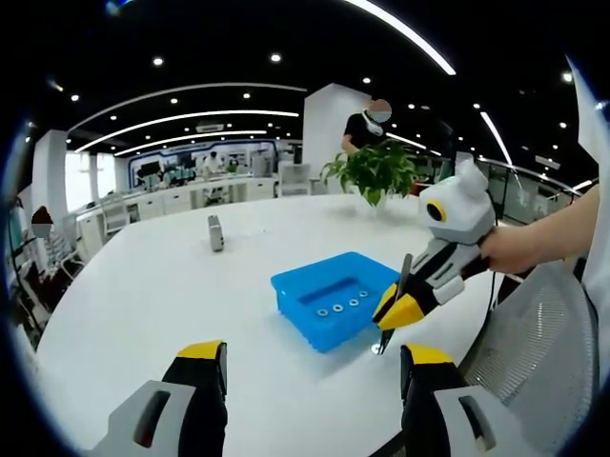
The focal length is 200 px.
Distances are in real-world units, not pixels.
pixel 176,170 / pixel 315,155 distance:
3.60 m
viewer distance to pixel 315,91:
2.77 m
pixel 228,222 z-depth:
0.70 m
range to pixel 166,287:
0.31 m
